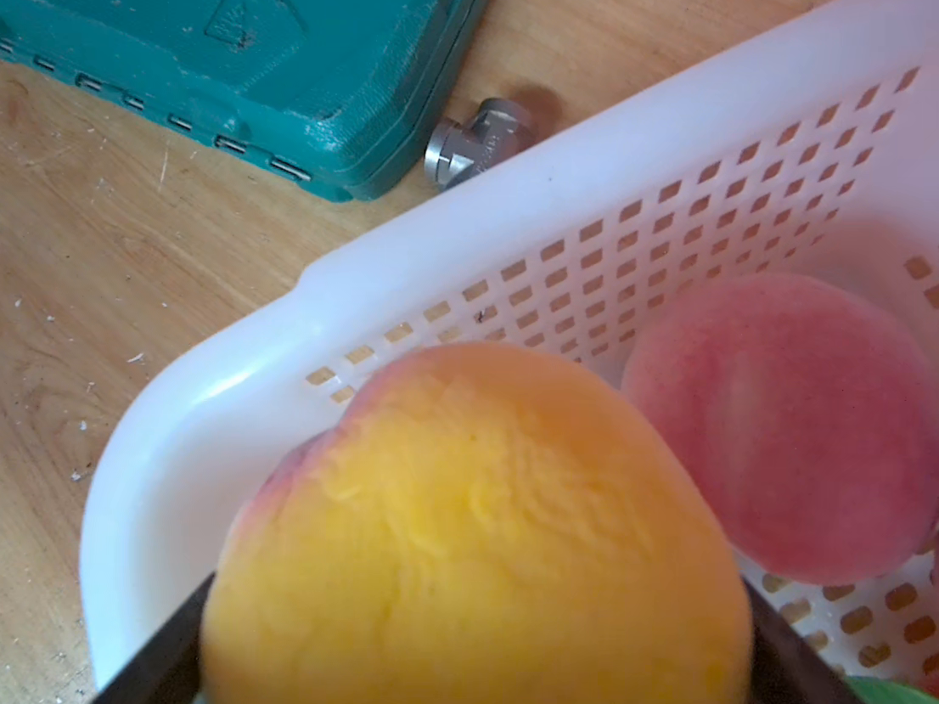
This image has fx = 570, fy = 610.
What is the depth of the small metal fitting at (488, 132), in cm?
23.0
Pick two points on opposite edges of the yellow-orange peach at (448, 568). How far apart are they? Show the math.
True size ~ 6.5 cm
Edges: (218, 568), (733, 568)
Apparent size = 733 - 218 = 515 px
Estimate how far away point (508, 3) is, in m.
0.264
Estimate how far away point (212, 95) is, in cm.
20.7
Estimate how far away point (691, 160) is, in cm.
13.1
